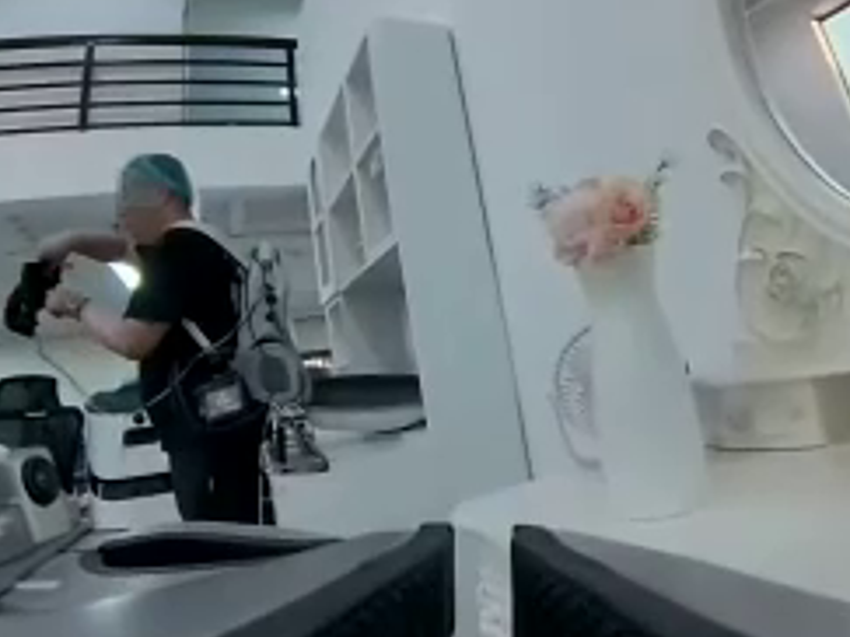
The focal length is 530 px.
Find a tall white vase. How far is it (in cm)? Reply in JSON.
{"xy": [645, 407], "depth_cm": 42.6}
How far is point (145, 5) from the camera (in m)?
3.508
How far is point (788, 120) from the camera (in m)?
0.603
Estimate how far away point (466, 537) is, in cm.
52.4
